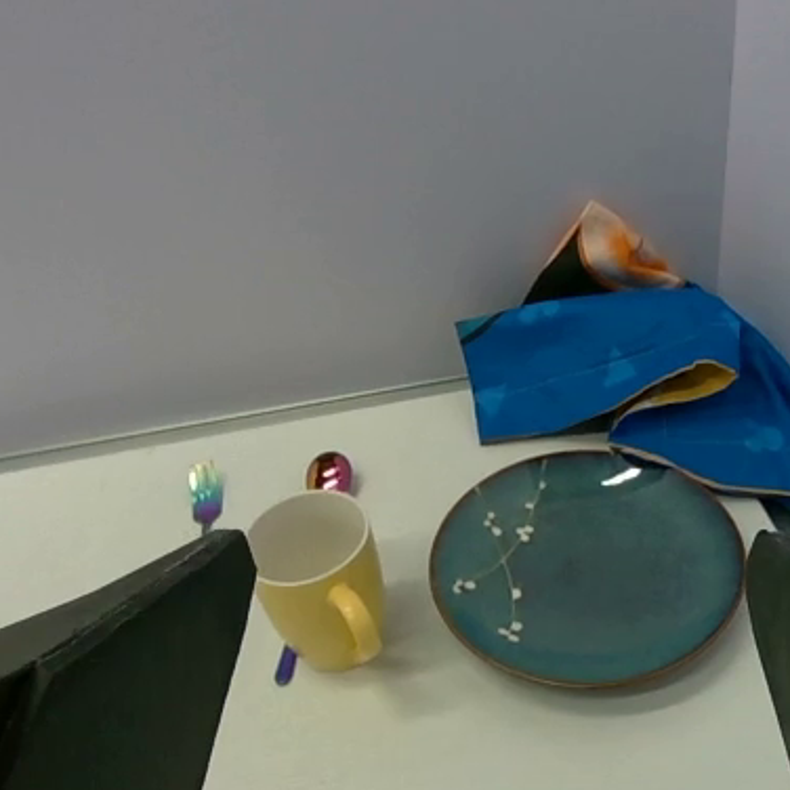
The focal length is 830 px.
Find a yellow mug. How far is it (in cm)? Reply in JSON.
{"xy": [322, 580], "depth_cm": 47.2}
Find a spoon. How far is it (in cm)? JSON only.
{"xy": [328, 473], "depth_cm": 66.9}
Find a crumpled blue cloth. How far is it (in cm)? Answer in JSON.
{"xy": [658, 362], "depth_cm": 64.1}
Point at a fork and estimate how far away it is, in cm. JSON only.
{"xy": [209, 490], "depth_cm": 69.2}
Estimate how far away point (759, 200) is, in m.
0.663
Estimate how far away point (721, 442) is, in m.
0.639
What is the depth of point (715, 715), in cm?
48.9
